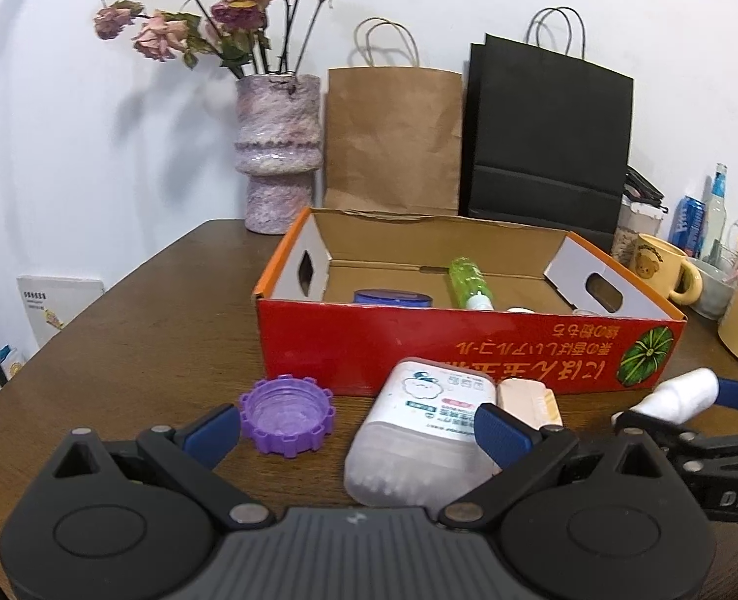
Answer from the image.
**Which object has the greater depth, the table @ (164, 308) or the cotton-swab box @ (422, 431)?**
the table

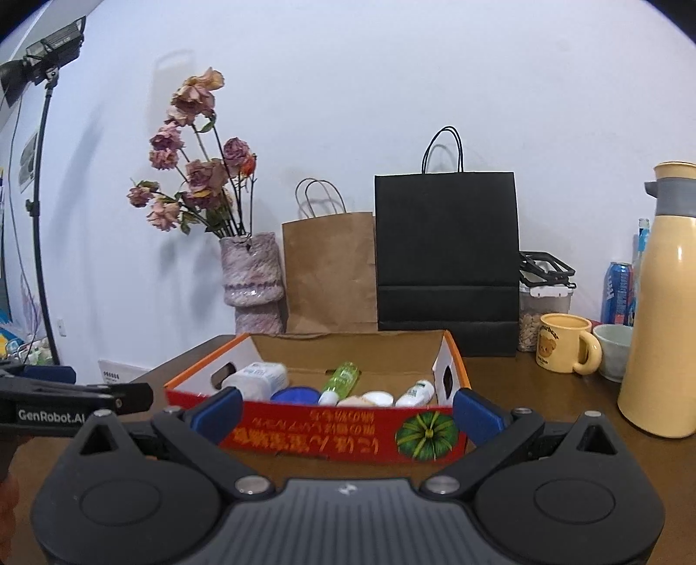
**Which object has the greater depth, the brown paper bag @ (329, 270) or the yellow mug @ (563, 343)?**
the brown paper bag

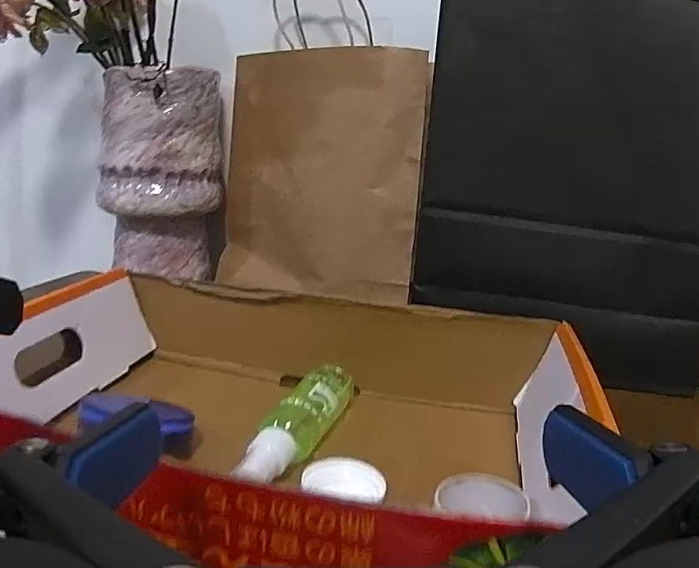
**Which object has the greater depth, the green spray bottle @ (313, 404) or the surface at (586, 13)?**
the surface at (586, 13)

